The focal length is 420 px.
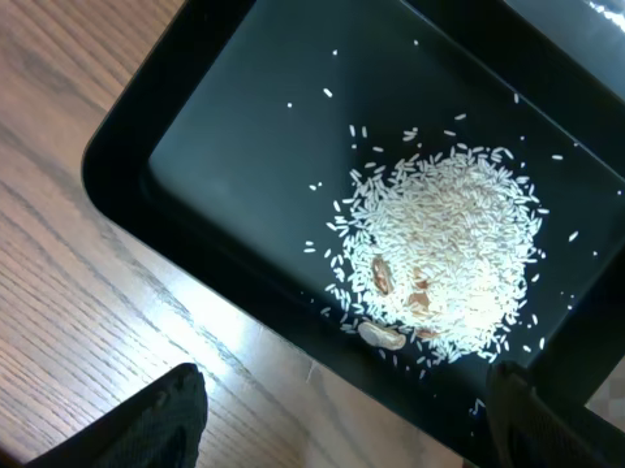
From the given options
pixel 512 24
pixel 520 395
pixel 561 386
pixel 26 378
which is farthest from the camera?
pixel 26 378

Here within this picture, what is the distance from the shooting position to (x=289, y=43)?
0.23 meters

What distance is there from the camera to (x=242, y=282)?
23.0 centimetres

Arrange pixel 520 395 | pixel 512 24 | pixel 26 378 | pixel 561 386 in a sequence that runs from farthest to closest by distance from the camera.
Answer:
1. pixel 26 378
2. pixel 561 386
3. pixel 512 24
4. pixel 520 395

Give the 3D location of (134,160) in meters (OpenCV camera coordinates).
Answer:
(-0.093, -0.039, 0.229)

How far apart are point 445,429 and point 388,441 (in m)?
0.05

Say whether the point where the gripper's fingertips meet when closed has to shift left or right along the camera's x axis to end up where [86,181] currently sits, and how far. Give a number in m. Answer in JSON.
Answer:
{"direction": "left", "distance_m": 0.109}

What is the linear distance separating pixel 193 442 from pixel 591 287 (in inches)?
9.38

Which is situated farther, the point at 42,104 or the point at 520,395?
the point at 42,104

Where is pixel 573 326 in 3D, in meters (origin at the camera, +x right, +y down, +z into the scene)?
(0.153, 0.054, 0.235)

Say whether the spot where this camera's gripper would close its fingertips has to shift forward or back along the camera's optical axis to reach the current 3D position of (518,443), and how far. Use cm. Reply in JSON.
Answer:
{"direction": "back", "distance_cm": 2.7}

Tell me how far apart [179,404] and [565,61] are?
0.21 m

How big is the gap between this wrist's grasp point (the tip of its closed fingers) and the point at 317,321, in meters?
0.14

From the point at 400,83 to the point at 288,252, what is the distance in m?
0.11

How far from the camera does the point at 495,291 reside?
0.24 metres

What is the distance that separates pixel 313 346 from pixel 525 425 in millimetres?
152

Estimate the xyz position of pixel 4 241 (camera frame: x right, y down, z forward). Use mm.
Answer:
(-169, 4, 243)

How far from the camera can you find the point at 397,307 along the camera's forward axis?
0.781 ft

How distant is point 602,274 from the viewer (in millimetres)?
235

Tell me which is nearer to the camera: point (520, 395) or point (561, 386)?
point (520, 395)

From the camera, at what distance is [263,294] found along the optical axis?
23.2cm

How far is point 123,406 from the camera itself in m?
0.08

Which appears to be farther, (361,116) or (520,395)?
(361,116)

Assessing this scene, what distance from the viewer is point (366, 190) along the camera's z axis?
0.23m

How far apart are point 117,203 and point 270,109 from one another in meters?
0.09

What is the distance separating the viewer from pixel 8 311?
248mm

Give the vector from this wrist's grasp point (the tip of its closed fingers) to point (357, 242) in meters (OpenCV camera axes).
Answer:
(0.019, -0.029, 0.141)
